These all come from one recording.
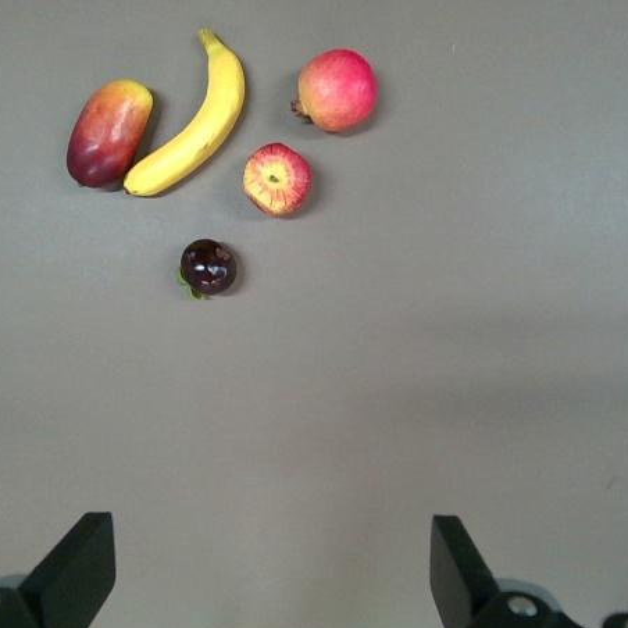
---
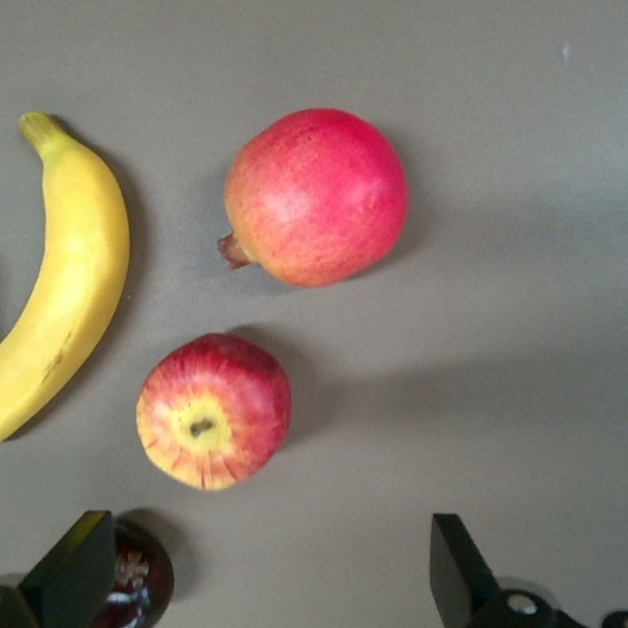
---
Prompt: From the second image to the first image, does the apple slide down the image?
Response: No.

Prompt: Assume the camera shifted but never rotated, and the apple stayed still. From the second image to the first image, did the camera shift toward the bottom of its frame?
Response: Yes.

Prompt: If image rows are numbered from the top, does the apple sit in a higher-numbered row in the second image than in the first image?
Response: Yes.

